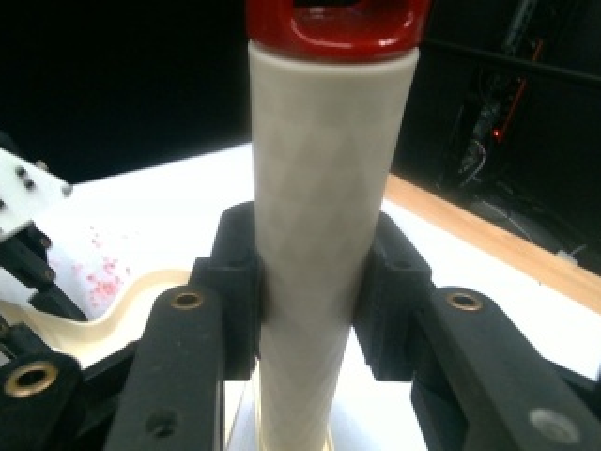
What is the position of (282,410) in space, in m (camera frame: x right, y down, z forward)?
(-0.005, 0.053, 0.115)

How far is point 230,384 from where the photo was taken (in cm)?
26.0

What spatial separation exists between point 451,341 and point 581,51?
1.92 metres

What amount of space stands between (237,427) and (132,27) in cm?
91.2

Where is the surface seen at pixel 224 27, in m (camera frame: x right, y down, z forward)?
(-0.203, -0.525, 1.063)

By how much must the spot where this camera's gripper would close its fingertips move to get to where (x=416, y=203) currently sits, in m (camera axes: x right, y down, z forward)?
(0.144, -0.036, 0.414)

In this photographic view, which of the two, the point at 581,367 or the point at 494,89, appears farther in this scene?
the point at 494,89

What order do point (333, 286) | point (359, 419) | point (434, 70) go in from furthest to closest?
point (434, 70), point (359, 419), point (333, 286)

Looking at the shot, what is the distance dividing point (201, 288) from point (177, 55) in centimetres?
105.7

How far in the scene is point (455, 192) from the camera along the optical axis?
1.81 metres

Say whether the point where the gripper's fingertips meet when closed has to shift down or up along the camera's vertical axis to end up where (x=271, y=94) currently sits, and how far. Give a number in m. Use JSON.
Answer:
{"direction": "up", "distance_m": 0.029}

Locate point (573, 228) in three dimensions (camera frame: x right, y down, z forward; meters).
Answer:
(1.019, 0.011, 1.608)

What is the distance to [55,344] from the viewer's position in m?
0.26

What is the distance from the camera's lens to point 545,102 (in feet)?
5.41

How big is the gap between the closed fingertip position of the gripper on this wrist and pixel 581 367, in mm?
306

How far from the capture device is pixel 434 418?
0.07m

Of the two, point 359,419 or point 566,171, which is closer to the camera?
point 359,419

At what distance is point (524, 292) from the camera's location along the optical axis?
1.254 feet

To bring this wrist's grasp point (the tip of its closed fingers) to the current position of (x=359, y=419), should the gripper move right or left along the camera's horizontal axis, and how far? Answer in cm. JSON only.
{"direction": "right", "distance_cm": 3.7}

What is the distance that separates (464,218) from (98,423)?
50.9 centimetres

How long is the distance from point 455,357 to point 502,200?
203.0 cm

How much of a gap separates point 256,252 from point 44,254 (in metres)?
0.23

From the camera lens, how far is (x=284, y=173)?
0.236 ft

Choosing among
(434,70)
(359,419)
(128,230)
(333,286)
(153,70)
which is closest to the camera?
(333,286)

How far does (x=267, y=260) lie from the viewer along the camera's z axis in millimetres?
85

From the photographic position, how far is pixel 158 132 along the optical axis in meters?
1.04

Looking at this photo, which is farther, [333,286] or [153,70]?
[153,70]
